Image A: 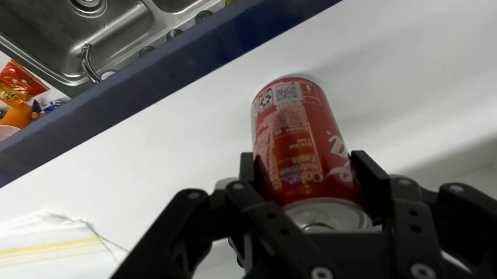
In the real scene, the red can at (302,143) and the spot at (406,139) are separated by 190 millimeters, point to point.
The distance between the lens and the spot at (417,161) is 322 millimeters.
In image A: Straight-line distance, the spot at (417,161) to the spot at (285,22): 244 millimeters.
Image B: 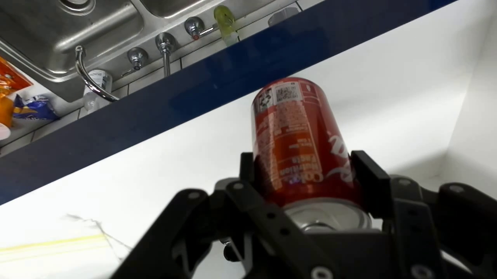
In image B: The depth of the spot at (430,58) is 243 millimeters.
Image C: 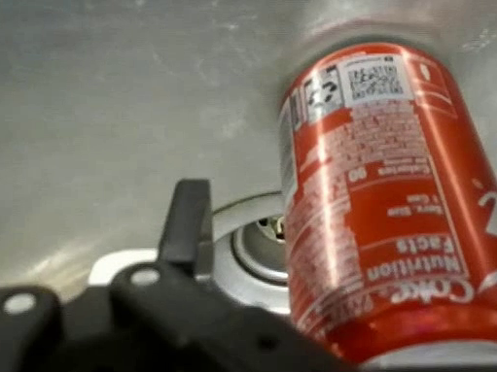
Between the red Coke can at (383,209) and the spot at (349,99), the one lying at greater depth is the spot at (349,99).
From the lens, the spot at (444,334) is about 125 millimeters away.
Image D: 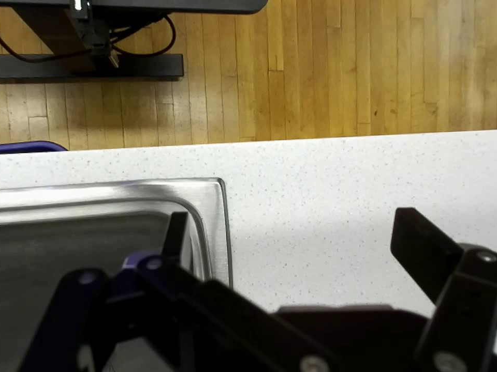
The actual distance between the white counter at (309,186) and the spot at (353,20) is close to 1170 millimeters.
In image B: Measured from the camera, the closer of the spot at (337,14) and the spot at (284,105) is the spot at (284,105).
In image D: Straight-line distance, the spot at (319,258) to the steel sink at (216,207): 170 millimeters.
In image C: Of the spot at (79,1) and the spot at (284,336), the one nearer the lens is the spot at (284,336).
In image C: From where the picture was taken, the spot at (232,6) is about 182 millimeters away.
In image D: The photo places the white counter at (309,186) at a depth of 529 millimeters.
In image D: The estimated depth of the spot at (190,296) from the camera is 93 millimeters.
